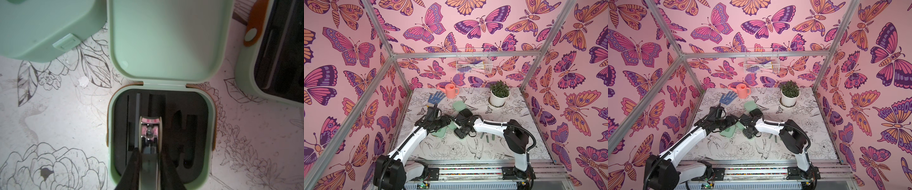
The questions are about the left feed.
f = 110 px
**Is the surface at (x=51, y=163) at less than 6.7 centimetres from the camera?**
no

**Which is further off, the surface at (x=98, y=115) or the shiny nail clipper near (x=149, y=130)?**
surface at (x=98, y=115)

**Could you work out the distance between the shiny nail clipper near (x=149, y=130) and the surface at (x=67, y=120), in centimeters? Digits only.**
10.1

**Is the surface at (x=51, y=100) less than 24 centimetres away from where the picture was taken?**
yes

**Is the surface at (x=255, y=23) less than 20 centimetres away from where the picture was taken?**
yes

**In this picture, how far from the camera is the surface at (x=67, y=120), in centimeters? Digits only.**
12.2

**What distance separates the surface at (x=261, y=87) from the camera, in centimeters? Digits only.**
11.4

